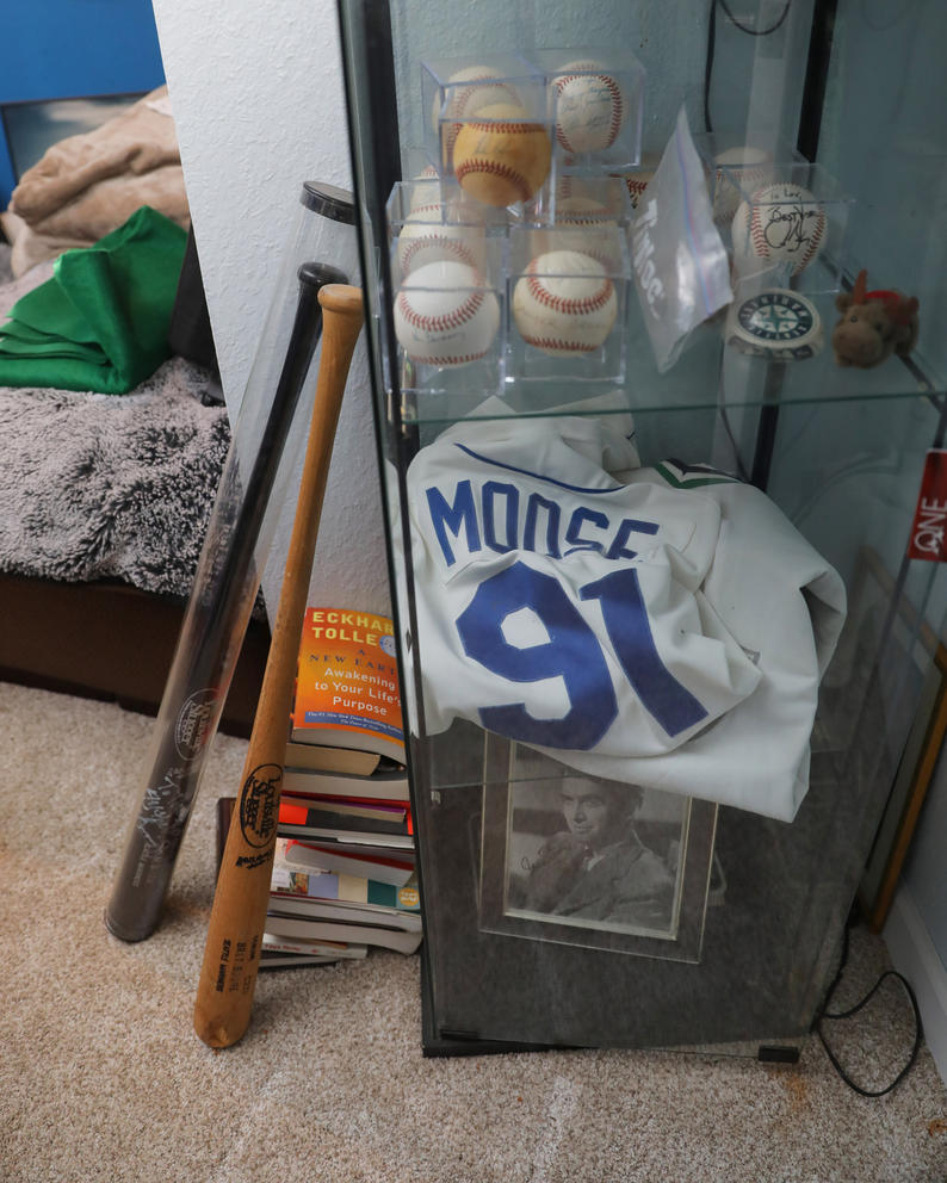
(1) I'd like the real length of the black baseball bat @ x=210, y=639, please. Answer in metres.
Solution: 0.8 meters
(2) I'd like the real length of the wooden baseball bat @ x=272, y=713, please. Answer in metres.
Solution: 0.8 meters
(3) Determine whether the black baseball bat @ x=210, y=639 is narrower than 0.03 meters. Reply YES or NO.
Solution: NO
(4) Calculate the distance from the black baseball bat @ x=210, y=639 to the framed black and white photograph @ x=592, y=859. Answer in metres.
Solution: 0.5 meters
(5) Could you tell me how far apart the wooden baseball bat @ x=272, y=713 and the black electrical cord @ x=854, y=1011 really are (metres)?
Solution: 0.7 meters
